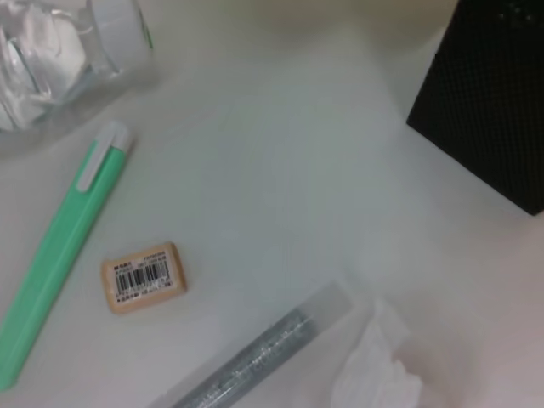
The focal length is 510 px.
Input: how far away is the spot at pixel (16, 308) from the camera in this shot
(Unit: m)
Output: Its depth is about 0.22 m.
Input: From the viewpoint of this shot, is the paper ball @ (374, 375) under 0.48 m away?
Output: yes
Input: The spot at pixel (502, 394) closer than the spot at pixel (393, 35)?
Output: yes
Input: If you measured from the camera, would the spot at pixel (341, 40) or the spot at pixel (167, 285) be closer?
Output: It looks like the spot at pixel (167, 285) is nearer.
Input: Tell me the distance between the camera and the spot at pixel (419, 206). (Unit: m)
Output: It's about 0.23 m away.
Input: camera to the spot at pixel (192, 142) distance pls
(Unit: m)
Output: I'd say 0.25 m.
